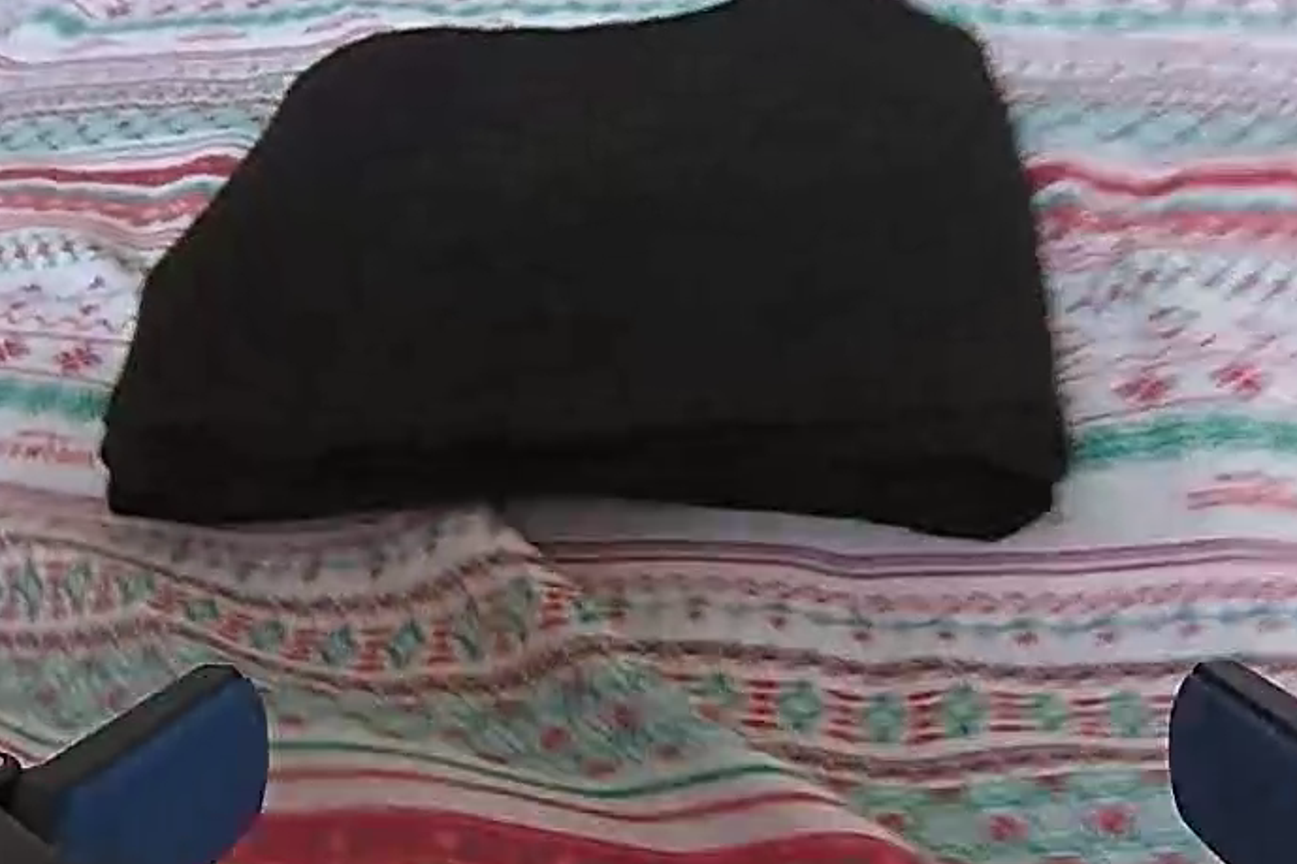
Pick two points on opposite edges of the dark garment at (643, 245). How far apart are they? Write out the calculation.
True size: about 25.4 cm
Edges: (181, 238), (1036, 252)
Size in pixels = sqrt((1036 - 181)^2 + (252 - 238)^2) = 855 px
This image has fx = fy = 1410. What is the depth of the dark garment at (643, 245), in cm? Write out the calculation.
Distance = focal length * true size / size in pixels = 1410 * 25.4 / 855 = 41.9 cm
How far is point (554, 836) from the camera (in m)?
0.25
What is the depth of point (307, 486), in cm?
33.2
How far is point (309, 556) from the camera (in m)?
0.33
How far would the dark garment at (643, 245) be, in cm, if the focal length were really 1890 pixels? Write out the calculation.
Distance = focal length * true size / size in pixels = 1890 * 25.4 / 855 = 56.1 cm
